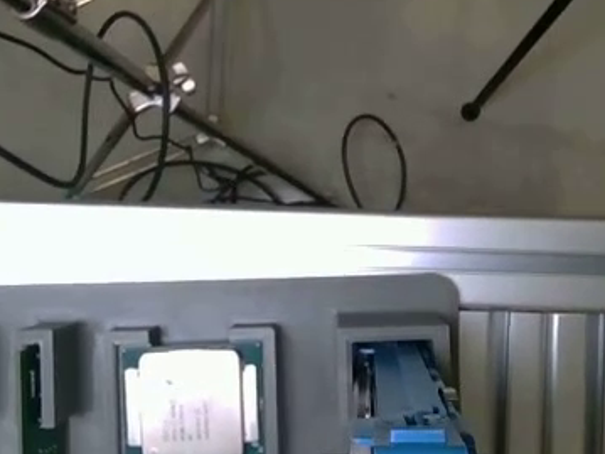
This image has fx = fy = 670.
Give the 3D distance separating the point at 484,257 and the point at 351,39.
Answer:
90.1 cm.
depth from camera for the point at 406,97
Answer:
109.4 cm.
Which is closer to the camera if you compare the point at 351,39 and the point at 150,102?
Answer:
The point at 150,102.
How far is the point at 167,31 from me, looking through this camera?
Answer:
112.2 cm.
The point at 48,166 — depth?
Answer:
113.2 cm.
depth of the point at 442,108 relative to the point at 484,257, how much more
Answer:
82.8 cm.
